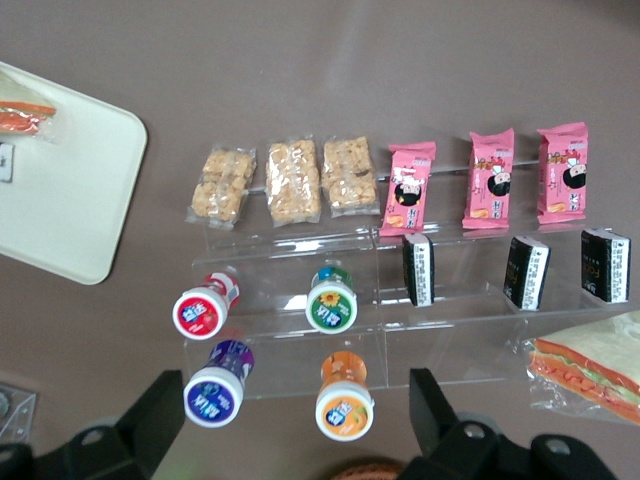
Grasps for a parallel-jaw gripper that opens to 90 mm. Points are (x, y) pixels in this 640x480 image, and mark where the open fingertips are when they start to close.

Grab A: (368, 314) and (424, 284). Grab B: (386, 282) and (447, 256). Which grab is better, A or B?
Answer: B

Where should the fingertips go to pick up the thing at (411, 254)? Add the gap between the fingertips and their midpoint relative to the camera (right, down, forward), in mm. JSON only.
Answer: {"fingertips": [[395, 269], [437, 265]], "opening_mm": 49, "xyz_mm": [109, 32, 455]}

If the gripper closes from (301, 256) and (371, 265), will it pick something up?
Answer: No

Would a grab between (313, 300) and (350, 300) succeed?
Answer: No

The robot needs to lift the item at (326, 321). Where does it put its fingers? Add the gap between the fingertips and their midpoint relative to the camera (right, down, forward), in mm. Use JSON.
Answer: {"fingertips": [[299, 299], [364, 301]], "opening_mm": 74, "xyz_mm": [9, 68, 440]}

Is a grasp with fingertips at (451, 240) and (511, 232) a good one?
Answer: No

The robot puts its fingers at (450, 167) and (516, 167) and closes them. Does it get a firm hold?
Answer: Yes

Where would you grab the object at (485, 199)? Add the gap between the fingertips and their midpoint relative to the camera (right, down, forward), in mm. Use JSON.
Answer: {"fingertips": [[448, 184], [514, 188]], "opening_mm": 87, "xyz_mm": [207, -71, 506]}

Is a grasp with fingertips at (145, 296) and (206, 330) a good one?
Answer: No

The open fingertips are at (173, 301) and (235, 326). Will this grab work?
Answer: Yes

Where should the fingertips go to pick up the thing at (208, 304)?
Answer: [[181, 283], [231, 328]]

